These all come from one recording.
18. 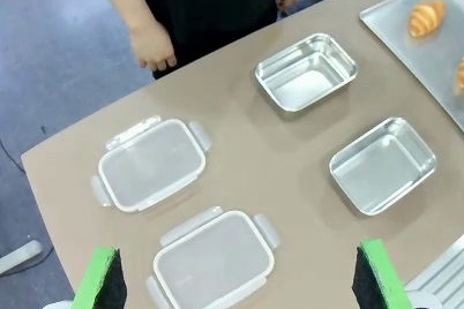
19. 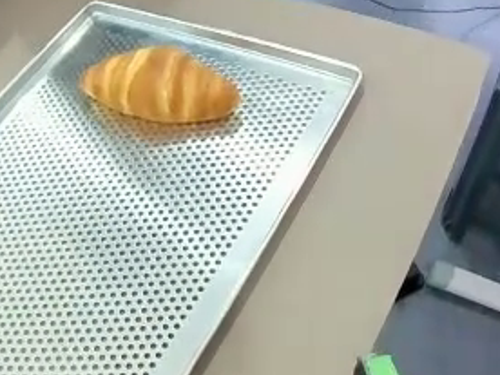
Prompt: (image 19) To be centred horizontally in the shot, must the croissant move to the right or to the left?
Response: Right

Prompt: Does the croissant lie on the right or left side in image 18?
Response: Right

